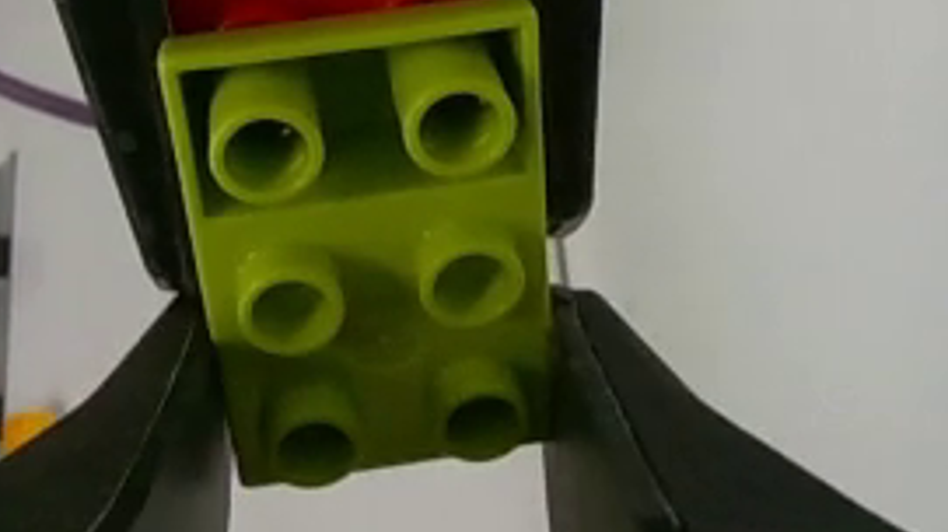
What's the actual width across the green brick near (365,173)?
0.031 m
